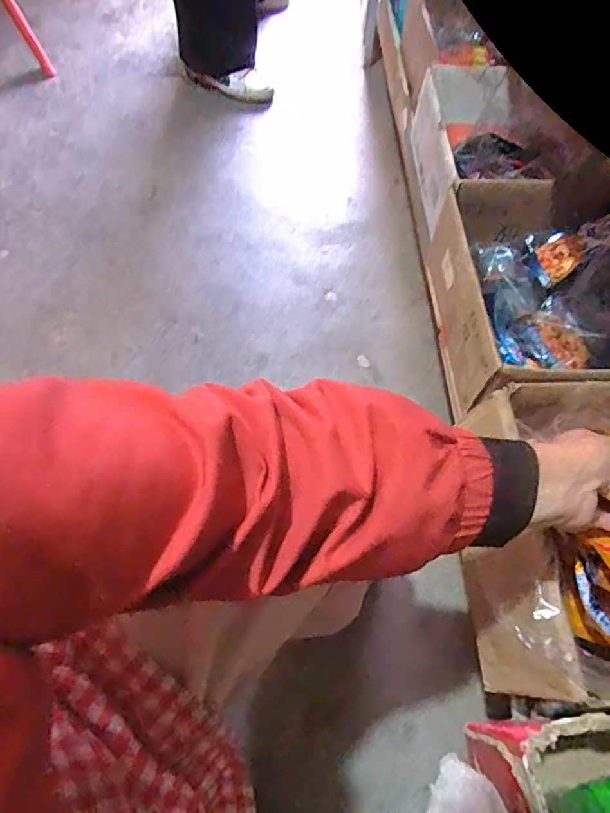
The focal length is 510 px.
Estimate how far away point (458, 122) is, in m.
0.69
